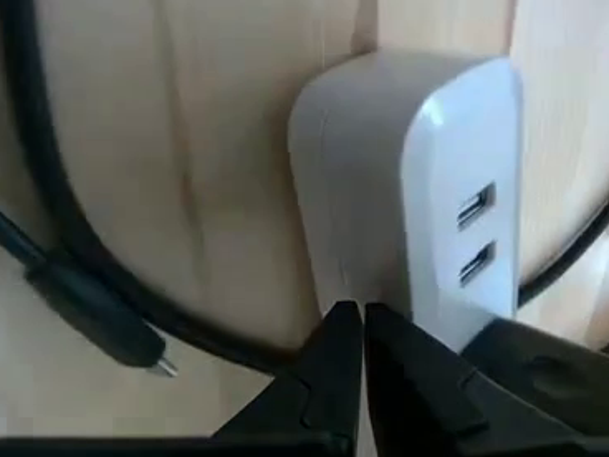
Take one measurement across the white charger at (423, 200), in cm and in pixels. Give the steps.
Real span ≈ 5.1 cm
Opposite edges: (298, 197), (518, 203)
Span in pixels = √((518 - 298)² + (203 - 197)²) = 220 px
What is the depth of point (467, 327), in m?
0.124
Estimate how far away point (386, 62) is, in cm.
10.8
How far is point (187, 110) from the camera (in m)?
0.101
